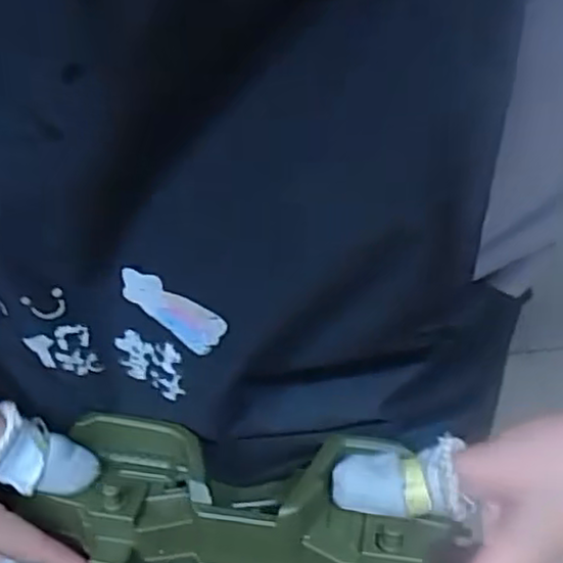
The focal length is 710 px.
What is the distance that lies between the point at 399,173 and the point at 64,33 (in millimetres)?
96

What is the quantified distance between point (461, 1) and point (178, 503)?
0.209m

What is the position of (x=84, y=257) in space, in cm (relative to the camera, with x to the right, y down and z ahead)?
(-7.1, -0.7, 25.2)

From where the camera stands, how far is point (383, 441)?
287mm

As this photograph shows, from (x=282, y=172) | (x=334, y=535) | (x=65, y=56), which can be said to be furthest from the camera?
(x=334, y=535)

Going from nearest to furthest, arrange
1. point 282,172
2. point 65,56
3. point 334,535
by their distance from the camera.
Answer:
point 65,56
point 282,172
point 334,535

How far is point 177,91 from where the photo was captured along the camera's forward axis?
19.8cm

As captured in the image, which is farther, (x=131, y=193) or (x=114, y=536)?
(x=114, y=536)

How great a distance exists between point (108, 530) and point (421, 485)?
13.0cm

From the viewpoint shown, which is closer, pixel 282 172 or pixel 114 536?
pixel 282 172

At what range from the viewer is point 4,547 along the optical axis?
10.51 inches

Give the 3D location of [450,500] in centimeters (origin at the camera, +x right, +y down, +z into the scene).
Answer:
(6.2, 8.2, 26.3)

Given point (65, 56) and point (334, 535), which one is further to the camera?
point (334, 535)

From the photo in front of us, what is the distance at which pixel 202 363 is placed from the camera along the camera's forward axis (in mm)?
274

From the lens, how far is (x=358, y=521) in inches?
10.96

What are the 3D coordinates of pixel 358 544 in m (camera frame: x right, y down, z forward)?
(0.030, 0.104, 0.270)

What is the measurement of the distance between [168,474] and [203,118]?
0.535 ft

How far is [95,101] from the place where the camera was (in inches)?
7.91

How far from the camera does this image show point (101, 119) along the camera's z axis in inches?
8.09

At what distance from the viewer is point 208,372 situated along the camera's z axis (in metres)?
0.277

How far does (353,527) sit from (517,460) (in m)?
0.066

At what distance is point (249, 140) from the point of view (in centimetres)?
20.8
